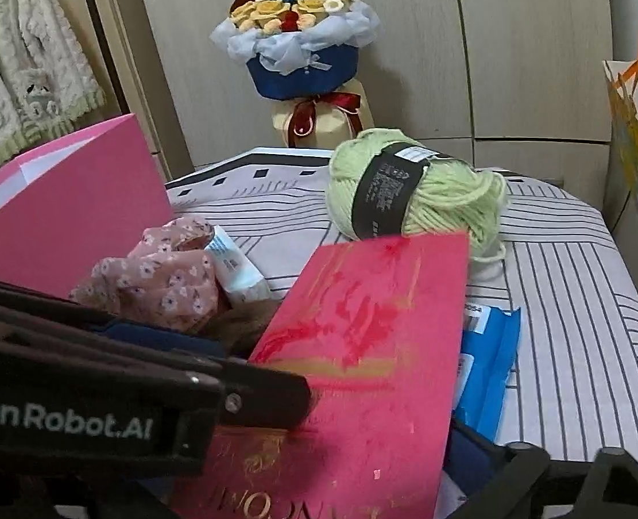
### How far is point 604,352 from where the picture was taken?
19.0 cm

### camera to the blue plastic packet @ 485,366 distance pls
17.1 cm

### Let me check the distance from the blue plastic packet @ 485,366 to point 634,138.
52.8 cm

### Report the depth value at point 470,135.
92.1 cm

